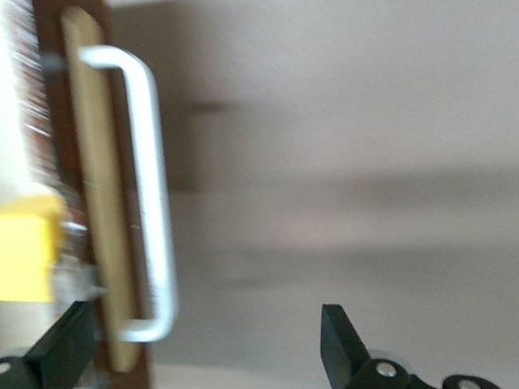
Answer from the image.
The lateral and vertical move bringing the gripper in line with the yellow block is 4.2 in left and 0.8 in up.
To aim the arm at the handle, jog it 2.1 in left and 4.5 in up.
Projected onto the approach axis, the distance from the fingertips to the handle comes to 1.4 in.
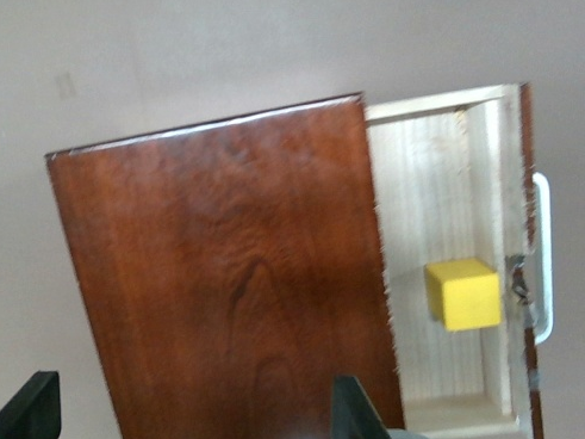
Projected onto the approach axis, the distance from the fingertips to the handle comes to 10.5 in.
